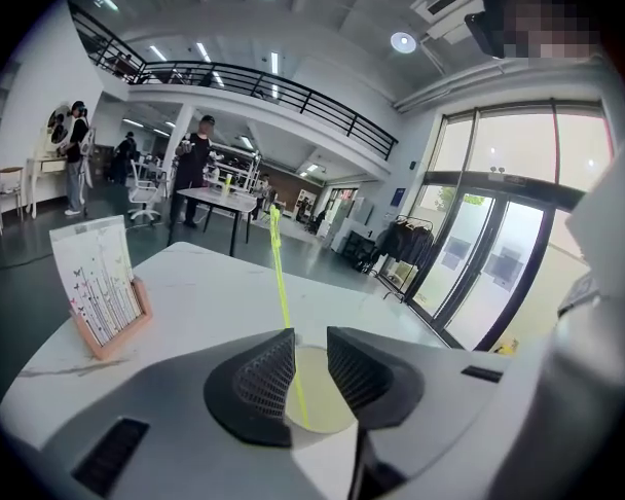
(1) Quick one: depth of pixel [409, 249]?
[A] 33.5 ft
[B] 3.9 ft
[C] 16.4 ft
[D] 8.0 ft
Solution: [D]
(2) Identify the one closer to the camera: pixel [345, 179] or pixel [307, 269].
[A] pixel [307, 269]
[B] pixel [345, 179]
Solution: [A]
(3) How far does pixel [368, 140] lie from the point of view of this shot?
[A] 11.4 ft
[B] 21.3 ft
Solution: [A]
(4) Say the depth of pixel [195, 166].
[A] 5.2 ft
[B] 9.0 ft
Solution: [A]
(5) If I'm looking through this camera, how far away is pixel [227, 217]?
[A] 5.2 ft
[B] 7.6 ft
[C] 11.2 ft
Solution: [C]
